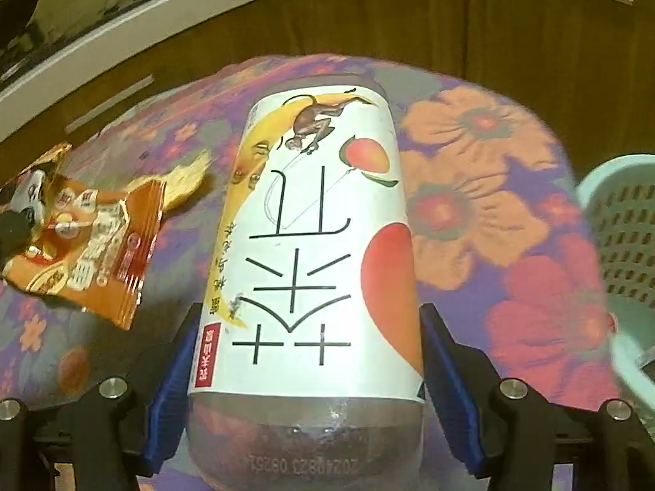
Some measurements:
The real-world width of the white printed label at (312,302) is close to 55 millimetres.
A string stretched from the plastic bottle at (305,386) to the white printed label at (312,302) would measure 20 millimetres.
